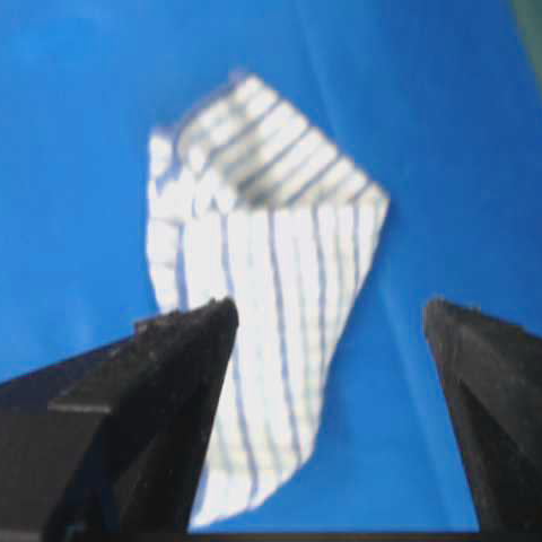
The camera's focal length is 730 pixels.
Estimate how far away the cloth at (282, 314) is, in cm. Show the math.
True size ≈ 24.1 cm
Endpoints: (241, 75), (307, 458)
Size in the image = √((307 − 241)² + (458 − 75)²) = 389 px
Distance = focal length × true size / size in the image = 730 × 24.1 / 389 = 45.2 cm
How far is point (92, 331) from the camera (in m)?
0.42
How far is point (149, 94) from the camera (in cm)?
45.8
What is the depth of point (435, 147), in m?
0.48
